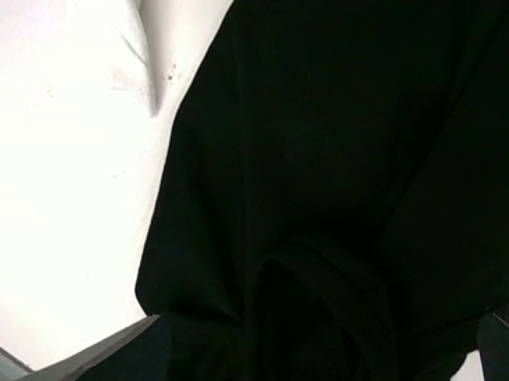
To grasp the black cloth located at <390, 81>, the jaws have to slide right.
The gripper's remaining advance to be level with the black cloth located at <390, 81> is 14.1 centimetres.
